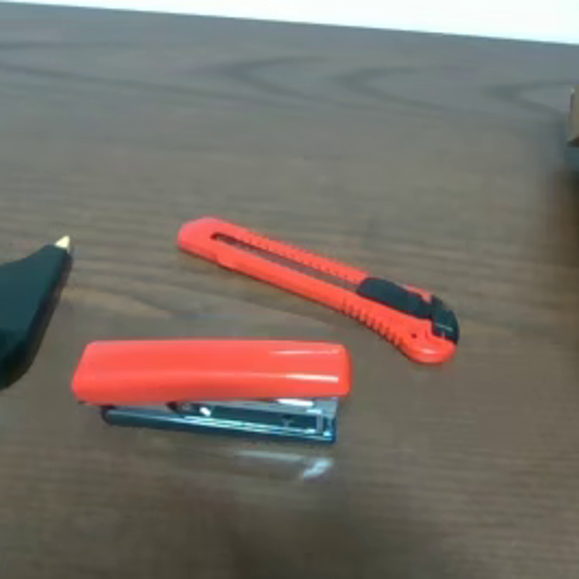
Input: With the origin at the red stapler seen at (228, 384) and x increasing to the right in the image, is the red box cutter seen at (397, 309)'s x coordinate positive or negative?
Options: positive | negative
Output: positive
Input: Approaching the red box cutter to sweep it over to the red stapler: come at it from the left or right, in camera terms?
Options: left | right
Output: right
